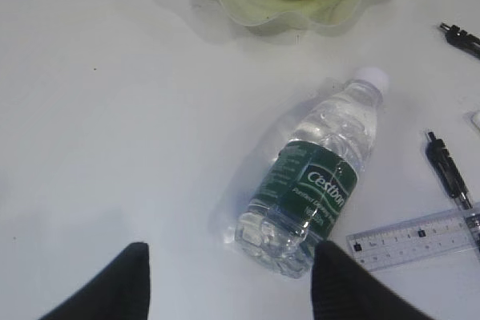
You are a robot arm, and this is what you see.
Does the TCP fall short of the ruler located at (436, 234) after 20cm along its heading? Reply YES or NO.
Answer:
NO
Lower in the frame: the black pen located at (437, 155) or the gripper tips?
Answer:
the gripper tips
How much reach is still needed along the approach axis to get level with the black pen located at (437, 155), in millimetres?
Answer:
212mm
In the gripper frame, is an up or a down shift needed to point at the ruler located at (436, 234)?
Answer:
down
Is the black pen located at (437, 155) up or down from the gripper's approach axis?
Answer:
down
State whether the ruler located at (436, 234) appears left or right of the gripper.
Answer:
right
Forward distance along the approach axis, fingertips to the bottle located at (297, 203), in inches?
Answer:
5.3in
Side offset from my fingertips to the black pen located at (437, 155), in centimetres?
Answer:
right by 17.4cm
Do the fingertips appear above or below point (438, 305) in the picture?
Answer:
above
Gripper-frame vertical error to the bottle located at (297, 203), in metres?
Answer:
down by 0.045m
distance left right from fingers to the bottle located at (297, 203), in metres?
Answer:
right by 0.046m
